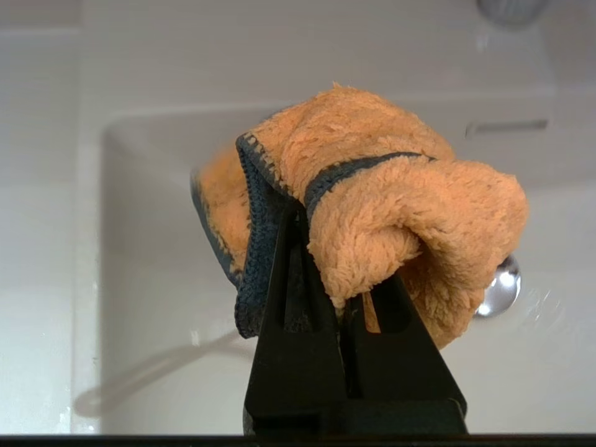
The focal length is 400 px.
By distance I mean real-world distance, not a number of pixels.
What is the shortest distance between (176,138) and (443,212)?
0.804ft

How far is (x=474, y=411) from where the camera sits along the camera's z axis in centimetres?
34.4

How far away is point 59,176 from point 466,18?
0.346 meters

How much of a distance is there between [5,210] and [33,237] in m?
0.034

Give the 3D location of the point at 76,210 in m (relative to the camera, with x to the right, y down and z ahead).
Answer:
(-0.175, -0.010, 0.314)

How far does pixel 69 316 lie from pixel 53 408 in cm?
6.3

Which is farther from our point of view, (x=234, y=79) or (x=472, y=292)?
(x=234, y=79)

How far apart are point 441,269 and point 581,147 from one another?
0.337 m

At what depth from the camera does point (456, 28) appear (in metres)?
0.314

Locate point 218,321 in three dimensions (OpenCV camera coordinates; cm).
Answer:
(-6.4, 7.9, 32.1)

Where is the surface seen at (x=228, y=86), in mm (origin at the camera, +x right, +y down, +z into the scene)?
(-50, -98, 290)

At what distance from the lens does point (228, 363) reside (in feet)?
1.031

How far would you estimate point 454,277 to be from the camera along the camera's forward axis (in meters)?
0.098

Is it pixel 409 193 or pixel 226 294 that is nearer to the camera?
pixel 409 193

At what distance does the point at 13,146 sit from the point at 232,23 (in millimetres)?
207

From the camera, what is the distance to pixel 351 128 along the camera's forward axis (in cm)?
11.9

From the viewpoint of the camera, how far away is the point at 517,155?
0.351m

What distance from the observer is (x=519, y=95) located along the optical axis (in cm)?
30.2

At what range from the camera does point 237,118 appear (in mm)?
289

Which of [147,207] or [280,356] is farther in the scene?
[147,207]

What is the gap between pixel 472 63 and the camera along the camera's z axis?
30.6cm
